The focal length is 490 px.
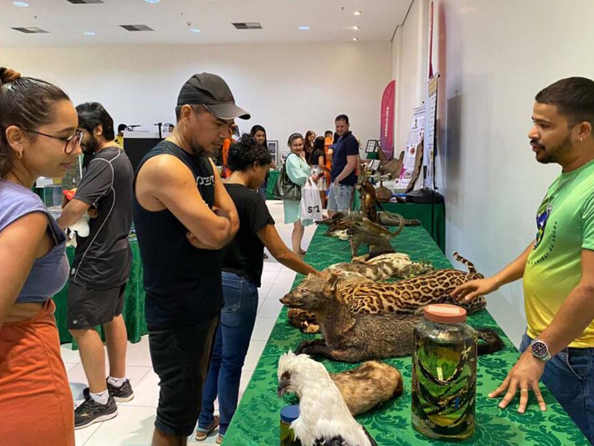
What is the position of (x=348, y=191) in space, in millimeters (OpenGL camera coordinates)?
(668, 410, -6292)

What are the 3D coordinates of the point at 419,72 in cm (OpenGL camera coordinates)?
(186, 227, -736)

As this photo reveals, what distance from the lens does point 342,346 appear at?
157 cm

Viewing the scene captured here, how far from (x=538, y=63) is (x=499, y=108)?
67cm

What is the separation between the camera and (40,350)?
1.13 meters

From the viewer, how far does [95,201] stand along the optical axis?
8.29 feet

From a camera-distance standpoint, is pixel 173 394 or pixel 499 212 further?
pixel 499 212

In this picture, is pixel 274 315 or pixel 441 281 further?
pixel 274 315

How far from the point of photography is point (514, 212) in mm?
2839

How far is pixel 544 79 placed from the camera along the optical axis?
7.94 feet

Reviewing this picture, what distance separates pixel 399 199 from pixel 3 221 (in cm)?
394

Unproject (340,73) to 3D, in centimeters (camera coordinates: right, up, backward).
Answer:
(119, 404, -1313)

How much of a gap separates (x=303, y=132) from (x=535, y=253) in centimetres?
1239

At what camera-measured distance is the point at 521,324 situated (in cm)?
270

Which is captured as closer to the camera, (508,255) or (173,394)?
(173,394)

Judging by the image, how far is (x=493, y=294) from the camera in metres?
3.25

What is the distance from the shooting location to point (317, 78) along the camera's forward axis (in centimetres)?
1321

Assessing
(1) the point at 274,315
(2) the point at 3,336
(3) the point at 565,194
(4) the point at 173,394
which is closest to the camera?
(2) the point at 3,336

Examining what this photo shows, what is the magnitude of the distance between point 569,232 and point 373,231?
165cm

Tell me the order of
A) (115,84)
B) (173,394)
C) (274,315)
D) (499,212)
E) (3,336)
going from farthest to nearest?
1. (115,84)
2. (274,315)
3. (499,212)
4. (173,394)
5. (3,336)

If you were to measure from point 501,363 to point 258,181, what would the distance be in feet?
4.42

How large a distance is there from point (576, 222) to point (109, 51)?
14550 millimetres

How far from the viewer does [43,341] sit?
3.76 feet
